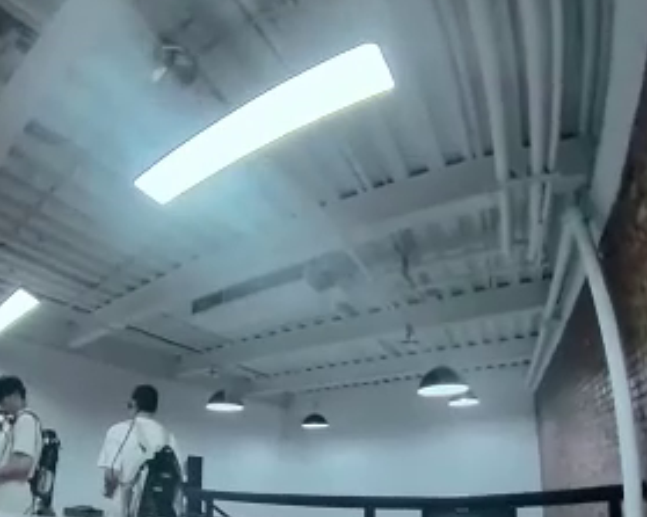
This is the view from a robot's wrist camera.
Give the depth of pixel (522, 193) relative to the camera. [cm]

205.3 centimetres.

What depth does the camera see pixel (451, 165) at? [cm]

231.0 centimetres.

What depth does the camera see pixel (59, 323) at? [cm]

399.0 centimetres.

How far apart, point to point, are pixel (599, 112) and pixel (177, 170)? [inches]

87.7 inches.

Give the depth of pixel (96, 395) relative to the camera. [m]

4.129 metres.

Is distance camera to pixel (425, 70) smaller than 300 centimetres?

Yep.

